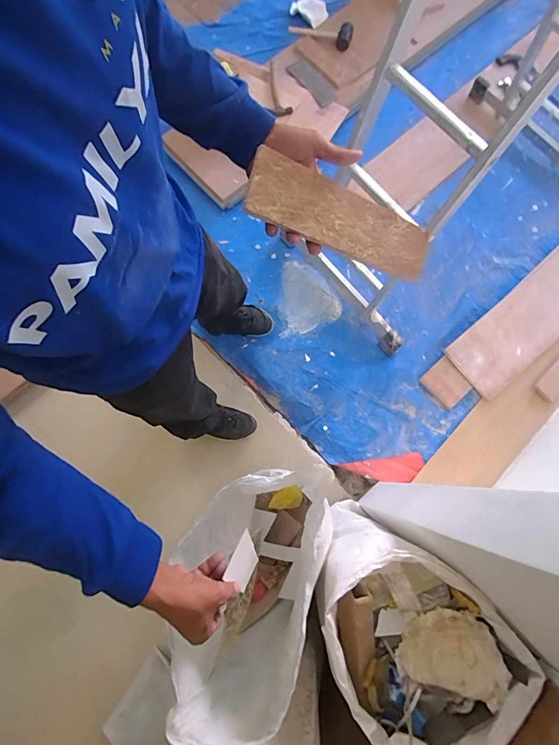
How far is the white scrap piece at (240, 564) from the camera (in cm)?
59.6
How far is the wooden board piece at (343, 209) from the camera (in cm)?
55.2
